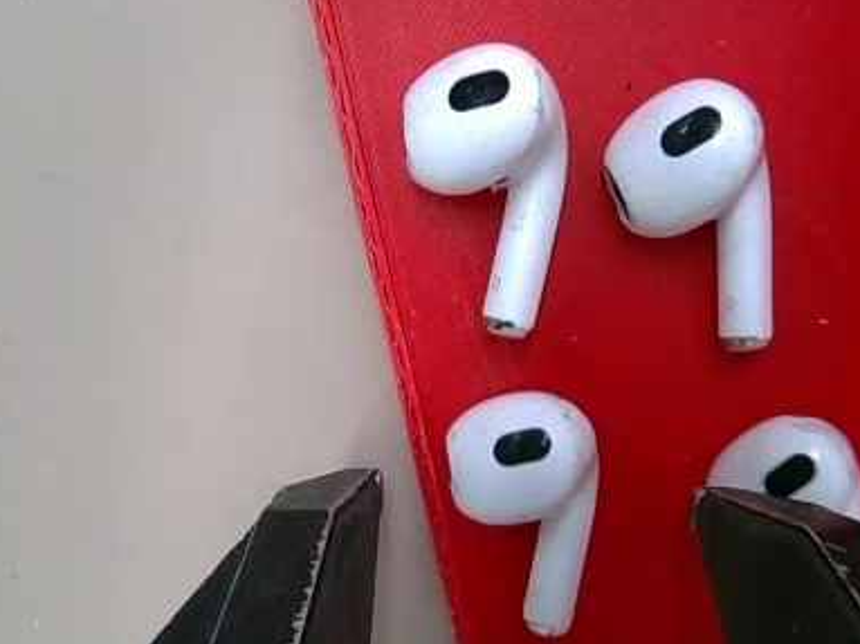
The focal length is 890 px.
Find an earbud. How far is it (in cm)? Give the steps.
Position in the image: (483, 126)
Edge pixels: (476, 45), (505, 335)
Size in pixels = sqrt((505 - 476)**2 + (335 - 45)**2) = 291 px
True size ~ 3.1 cm
Depth = focal length * true size / size in pixels = 890 * 3.1 / 291 = 9.5 cm
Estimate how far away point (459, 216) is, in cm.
10.5
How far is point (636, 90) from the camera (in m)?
0.104
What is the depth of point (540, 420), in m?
0.099
